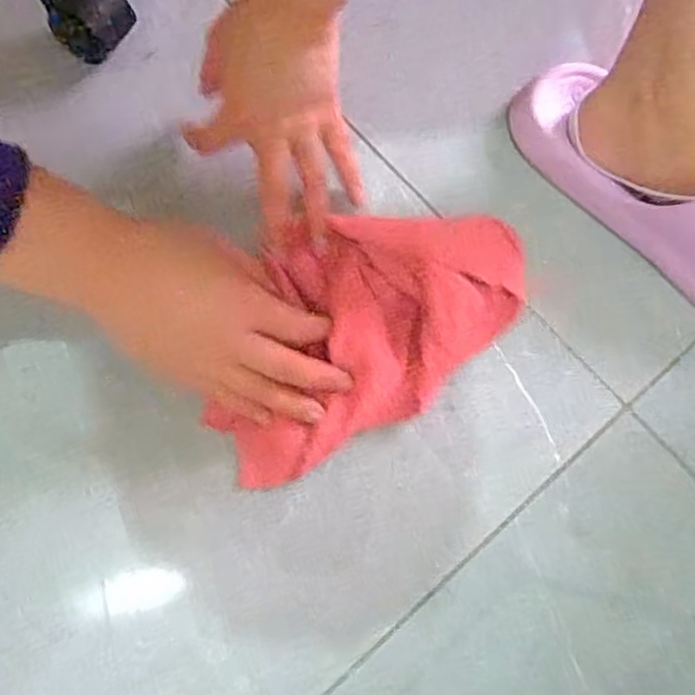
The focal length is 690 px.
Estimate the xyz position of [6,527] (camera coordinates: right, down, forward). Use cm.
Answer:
(-21.9, 11.6, 44.6)

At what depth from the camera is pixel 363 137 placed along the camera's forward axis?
49.8 cm

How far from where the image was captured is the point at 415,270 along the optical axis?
457mm

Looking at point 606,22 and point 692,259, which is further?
point 606,22

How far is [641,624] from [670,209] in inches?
10.57

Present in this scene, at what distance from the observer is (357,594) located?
427 millimetres

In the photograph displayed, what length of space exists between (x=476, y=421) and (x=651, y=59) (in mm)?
244

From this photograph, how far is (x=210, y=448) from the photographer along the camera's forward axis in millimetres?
449

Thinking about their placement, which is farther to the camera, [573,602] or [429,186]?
[429,186]

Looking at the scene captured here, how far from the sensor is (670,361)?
464mm

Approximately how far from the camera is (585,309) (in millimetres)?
477

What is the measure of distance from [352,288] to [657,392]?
0.702ft

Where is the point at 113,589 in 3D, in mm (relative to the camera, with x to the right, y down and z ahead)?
(-148, 153, 438)

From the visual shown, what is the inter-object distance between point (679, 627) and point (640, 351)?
6.85 inches

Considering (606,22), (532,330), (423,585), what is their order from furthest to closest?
(606,22), (532,330), (423,585)

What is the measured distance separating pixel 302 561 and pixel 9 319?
25.4cm

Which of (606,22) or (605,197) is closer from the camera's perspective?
(605,197)

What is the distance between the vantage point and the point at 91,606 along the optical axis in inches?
17.21

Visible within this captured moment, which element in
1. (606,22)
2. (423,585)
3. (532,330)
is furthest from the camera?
(606,22)

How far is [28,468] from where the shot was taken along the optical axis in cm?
45.4

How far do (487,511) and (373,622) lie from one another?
9.9 cm

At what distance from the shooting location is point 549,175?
0.486 meters

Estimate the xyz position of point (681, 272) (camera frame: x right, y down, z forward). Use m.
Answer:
(0.228, -0.051, 0.472)
